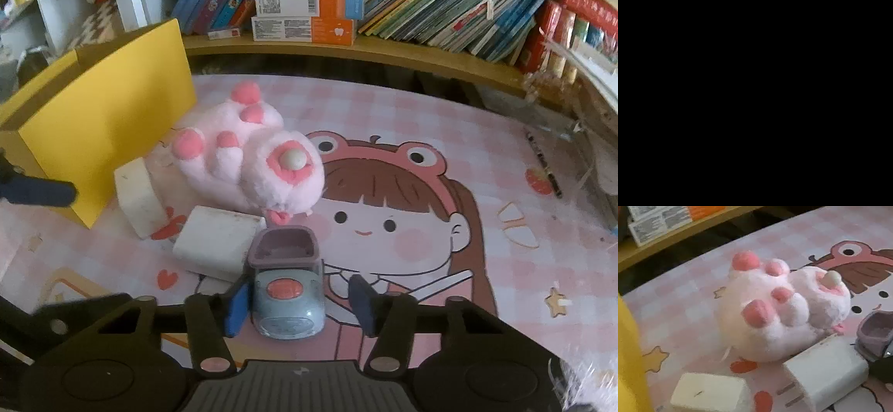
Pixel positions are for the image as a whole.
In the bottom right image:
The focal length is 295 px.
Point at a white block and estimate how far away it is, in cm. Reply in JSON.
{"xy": [714, 403], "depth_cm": 19.0}
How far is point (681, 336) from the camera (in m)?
0.30
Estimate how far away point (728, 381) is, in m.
0.20
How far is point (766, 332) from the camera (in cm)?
19.9
